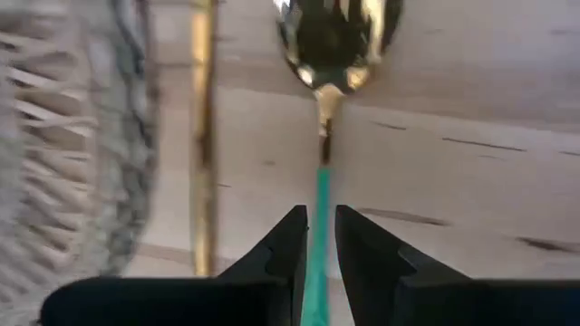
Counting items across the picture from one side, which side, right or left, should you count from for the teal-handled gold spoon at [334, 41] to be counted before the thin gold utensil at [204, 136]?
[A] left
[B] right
B
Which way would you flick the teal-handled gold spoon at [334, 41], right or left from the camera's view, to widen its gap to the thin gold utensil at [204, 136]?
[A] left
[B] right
B
